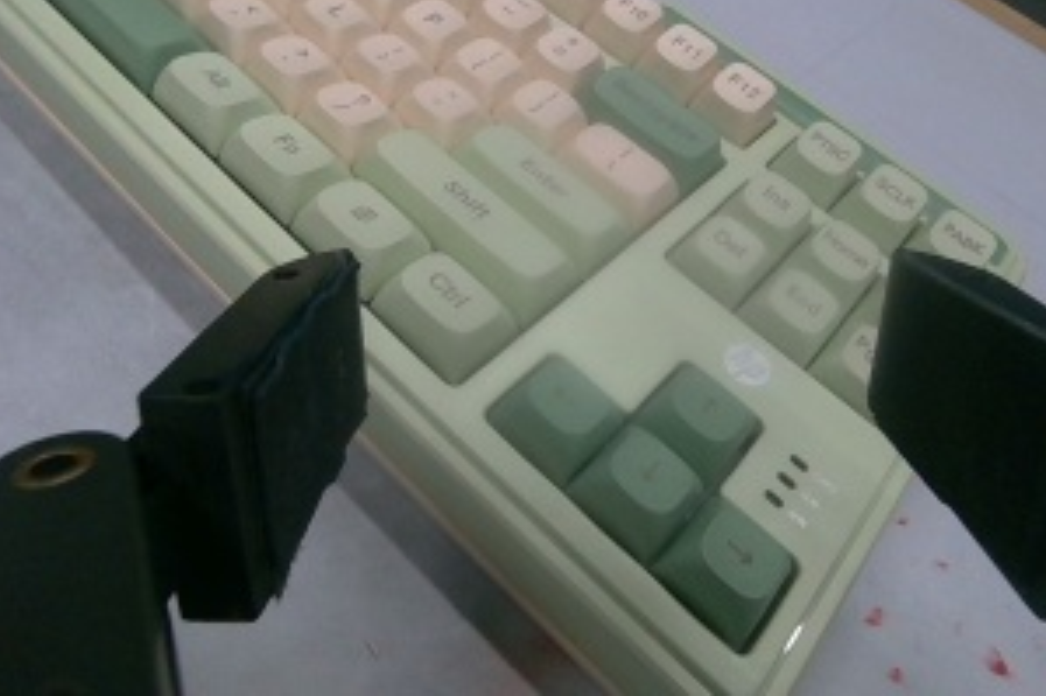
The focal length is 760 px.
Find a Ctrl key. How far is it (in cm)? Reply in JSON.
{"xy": [439, 306], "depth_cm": 13.8}
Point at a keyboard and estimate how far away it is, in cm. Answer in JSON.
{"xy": [309, 36], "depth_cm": 18.1}
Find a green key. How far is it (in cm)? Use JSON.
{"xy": [131, 22], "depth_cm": 16.4}
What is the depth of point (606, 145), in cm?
17.5
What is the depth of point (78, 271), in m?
0.15
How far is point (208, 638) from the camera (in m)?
0.12
